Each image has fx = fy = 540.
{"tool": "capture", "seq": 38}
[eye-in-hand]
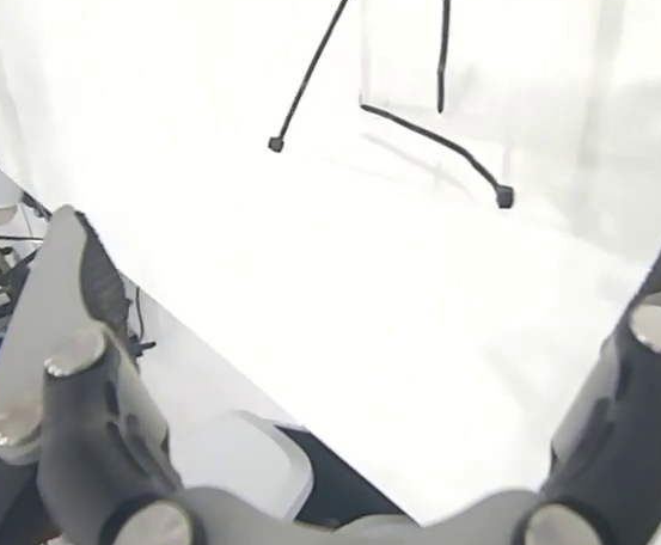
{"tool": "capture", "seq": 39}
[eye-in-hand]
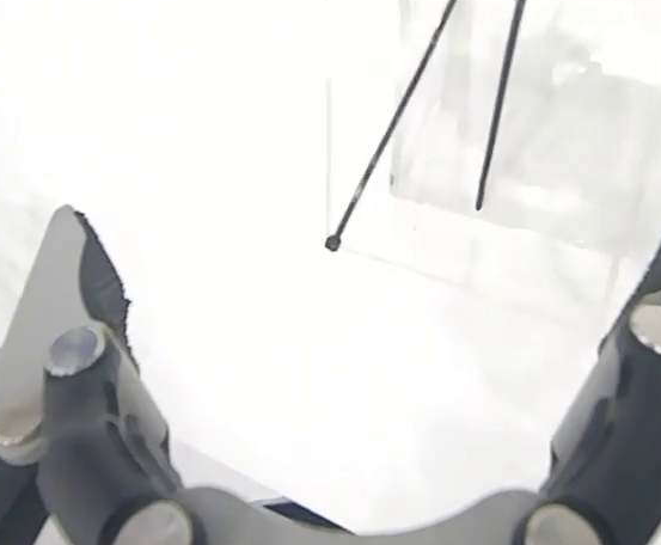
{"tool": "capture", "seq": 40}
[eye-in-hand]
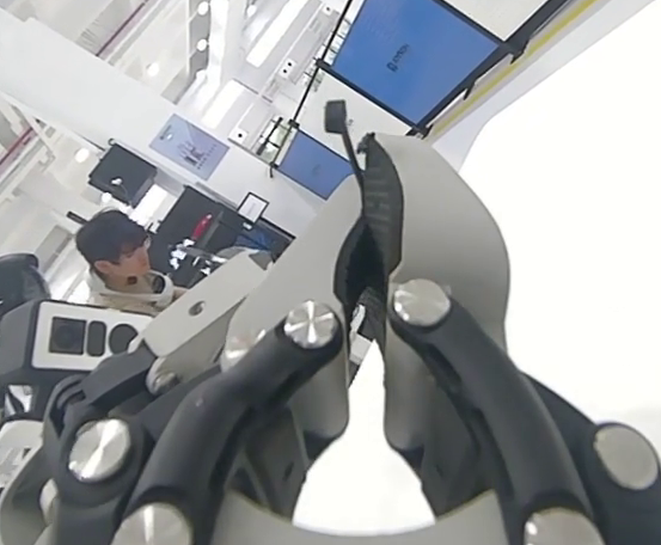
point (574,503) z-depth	6.4 centimetres
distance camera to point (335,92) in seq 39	21.0 centimetres
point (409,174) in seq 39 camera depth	20.7 centimetres
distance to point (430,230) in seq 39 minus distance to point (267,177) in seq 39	-4.6 centimetres
